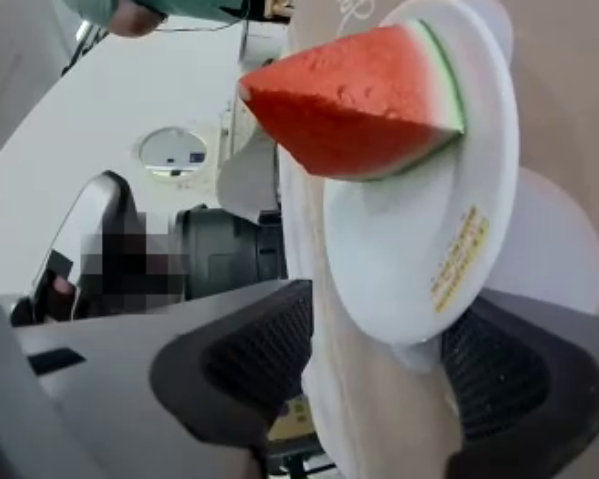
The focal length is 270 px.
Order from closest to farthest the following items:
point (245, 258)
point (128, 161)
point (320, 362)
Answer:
point (320, 362) < point (245, 258) < point (128, 161)

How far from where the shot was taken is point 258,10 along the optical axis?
74.7 centimetres

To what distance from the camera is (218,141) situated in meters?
2.42

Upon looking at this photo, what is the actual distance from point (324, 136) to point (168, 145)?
2.65 m

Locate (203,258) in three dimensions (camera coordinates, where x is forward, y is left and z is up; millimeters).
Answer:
(1547, 507, -112)

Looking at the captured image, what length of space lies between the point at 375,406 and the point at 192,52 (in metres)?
3.20

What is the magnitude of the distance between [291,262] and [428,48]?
1.153 ft

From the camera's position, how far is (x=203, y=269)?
5.073ft

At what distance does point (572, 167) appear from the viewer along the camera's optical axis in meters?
0.05

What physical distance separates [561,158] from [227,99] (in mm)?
2830

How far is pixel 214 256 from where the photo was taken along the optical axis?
1569 millimetres

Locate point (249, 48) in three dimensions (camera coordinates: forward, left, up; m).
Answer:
(2.179, 0.549, 1.676)

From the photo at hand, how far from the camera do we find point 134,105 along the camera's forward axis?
2.31 m

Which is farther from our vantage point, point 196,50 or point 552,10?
point 196,50

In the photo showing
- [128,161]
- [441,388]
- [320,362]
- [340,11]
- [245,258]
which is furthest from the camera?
[128,161]

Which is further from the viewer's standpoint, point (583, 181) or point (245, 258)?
point (245, 258)

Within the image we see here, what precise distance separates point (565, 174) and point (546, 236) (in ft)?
0.06

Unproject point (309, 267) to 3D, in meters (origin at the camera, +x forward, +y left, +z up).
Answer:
(0.321, -0.011, -0.032)

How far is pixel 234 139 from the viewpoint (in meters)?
2.26

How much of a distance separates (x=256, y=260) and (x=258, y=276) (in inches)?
3.55

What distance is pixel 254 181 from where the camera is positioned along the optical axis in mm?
1277

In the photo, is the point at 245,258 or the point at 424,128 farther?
the point at 245,258

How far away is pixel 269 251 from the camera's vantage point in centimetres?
164.0
